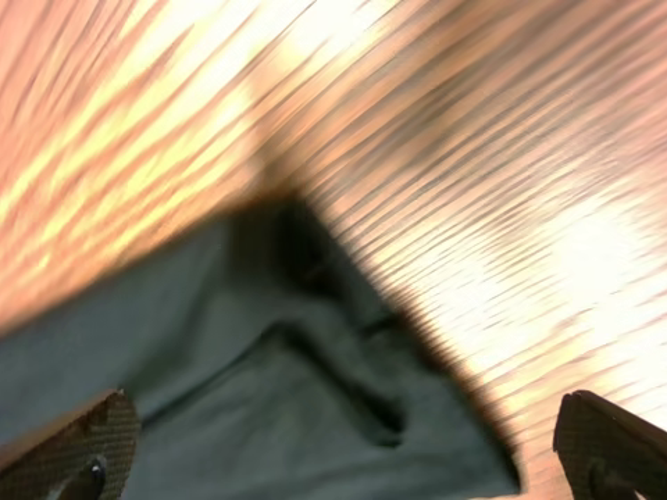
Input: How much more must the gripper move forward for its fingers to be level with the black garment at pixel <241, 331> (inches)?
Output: 3.3 inches.
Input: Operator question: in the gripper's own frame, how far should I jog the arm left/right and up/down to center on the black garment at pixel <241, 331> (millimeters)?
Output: The gripper should go 44 millimeters to the left and 38 millimeters down.
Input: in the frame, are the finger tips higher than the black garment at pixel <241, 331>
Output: No.
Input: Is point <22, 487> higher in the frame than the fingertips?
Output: No.
